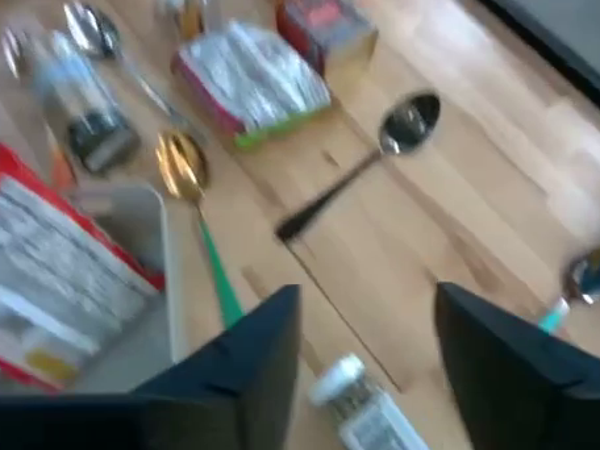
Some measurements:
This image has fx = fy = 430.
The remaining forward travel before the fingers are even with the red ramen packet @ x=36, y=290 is 13.9cm.
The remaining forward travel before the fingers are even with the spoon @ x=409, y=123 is 31.3cm.
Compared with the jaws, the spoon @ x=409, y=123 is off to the right.
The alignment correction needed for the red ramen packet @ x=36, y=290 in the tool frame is 19.7cm left and 6.9cm down.
